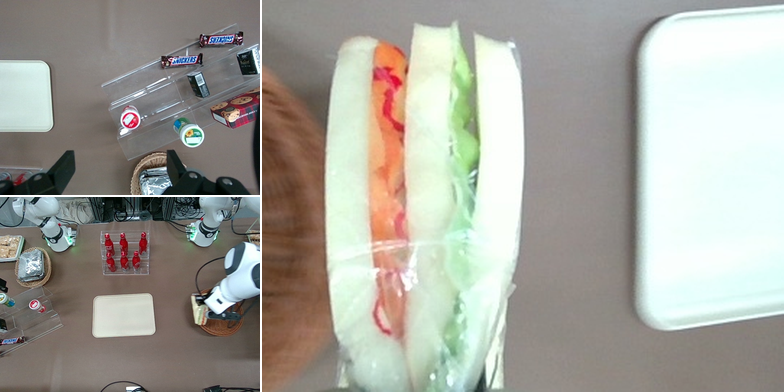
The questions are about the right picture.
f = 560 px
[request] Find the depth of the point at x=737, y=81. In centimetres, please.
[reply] 45.6 cm
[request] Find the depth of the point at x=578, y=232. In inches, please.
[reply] 18.5 in
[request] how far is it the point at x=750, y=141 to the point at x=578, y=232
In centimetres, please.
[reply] 15.9 cm
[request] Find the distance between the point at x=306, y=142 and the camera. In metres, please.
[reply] 0.346 m
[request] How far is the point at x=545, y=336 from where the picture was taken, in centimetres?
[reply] 49.2 cm
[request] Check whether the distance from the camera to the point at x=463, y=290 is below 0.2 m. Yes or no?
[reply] yes
